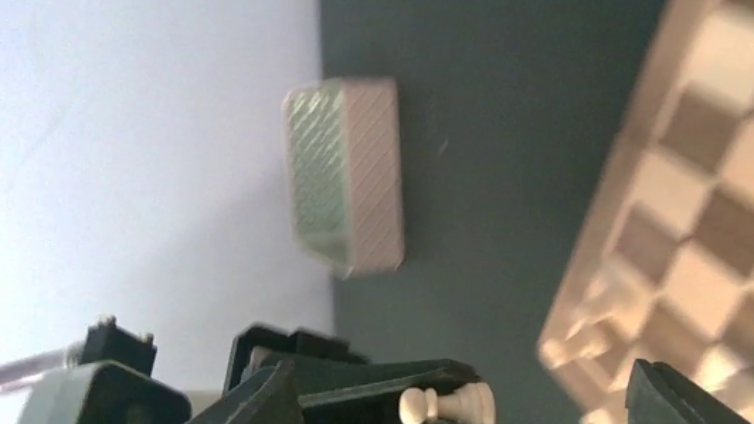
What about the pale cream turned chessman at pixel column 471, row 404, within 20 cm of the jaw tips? yes
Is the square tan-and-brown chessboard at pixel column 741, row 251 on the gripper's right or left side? Hmm, right.
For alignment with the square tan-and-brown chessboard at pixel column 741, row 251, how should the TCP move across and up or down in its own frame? Go 10.6 cm right and 3.7 cm down.
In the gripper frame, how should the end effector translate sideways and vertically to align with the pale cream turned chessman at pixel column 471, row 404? Move the gripper 0.3 cm right and 5.5 cm down.
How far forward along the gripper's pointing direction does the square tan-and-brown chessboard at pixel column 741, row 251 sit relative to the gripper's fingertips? Approximately 10.9 cm.
